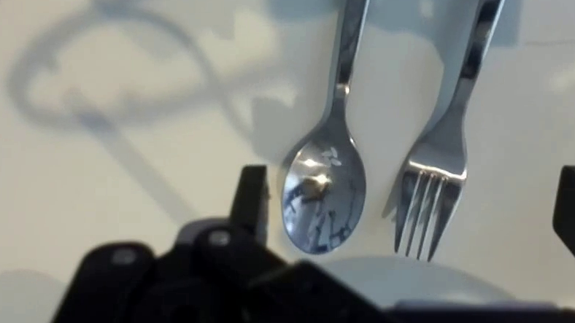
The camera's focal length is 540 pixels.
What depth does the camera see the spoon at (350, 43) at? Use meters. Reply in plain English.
Seen from the camera, the spoon at (350, 43) lies at a depth of 0.234 meters.
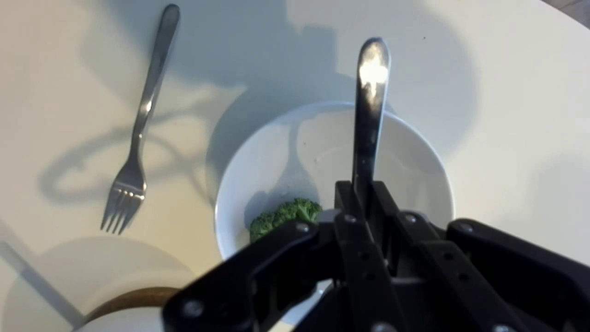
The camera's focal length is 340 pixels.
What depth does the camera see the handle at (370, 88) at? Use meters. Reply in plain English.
Seen from the camera, the handle at (370, 88) lies at a depth of 0.150 meters.
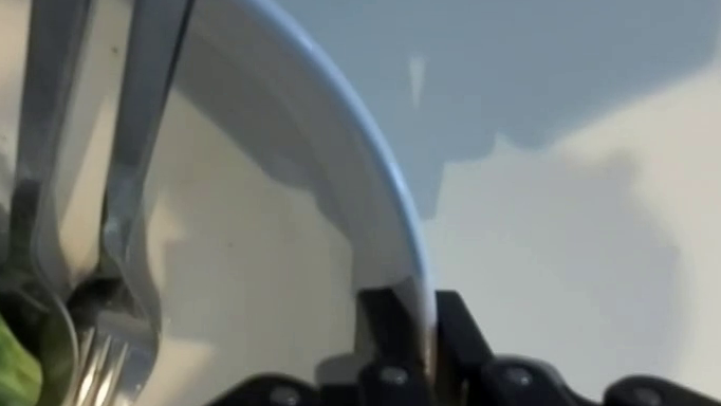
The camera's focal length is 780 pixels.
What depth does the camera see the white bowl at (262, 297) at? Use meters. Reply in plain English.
Seen from the camera, the white bowl at (262, 297) lies at a depth of 0.212 meters.
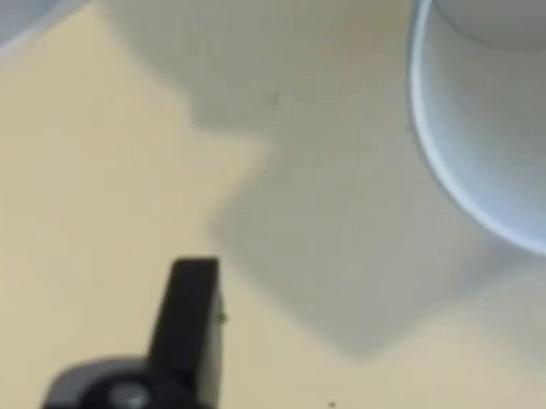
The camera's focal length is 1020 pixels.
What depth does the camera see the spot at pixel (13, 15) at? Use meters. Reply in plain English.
Seen from the camera, the spot at pixel (13, 15) lies at a depth of 0.261 meters.
